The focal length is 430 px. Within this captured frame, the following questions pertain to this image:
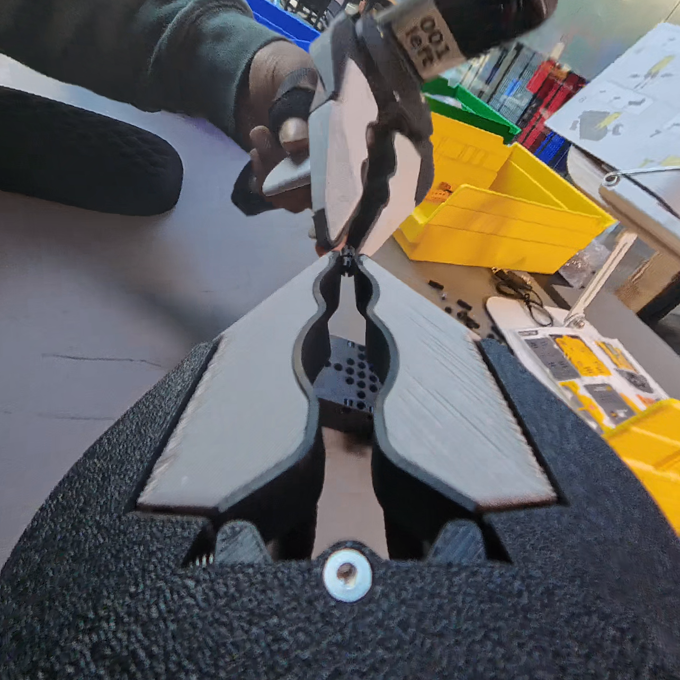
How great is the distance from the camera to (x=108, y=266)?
286 millimetres

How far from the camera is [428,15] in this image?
0.691 feet

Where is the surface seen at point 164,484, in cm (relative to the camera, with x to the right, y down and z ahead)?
(-2.7, 2.2, 6.9)

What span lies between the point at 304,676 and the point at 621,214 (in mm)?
409

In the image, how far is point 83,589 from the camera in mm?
58

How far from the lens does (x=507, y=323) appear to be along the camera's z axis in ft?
1.422

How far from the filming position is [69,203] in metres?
0.308

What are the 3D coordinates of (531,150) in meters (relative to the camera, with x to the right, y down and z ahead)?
(2.223, -2.214, 4.632)

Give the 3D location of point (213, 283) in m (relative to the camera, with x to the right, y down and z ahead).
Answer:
(-0.091, -0.044, 0.313)

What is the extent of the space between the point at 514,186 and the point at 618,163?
1.038ft

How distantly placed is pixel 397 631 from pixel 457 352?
55 millimetres

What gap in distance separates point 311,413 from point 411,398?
0.063ft

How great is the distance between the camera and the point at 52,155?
0.307 m

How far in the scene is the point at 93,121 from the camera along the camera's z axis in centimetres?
35.9

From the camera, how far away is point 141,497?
68 mm

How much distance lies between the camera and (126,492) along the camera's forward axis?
69 mm
